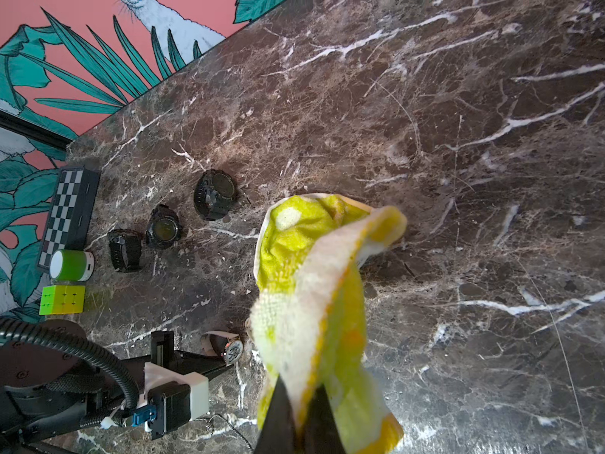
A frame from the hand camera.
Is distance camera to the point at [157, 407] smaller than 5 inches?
No

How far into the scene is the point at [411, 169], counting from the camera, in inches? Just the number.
11.9

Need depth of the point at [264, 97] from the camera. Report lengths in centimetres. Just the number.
42.4

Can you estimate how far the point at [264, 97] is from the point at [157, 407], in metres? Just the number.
0.410

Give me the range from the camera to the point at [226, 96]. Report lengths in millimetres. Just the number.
463

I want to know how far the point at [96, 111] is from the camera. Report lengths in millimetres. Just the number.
659

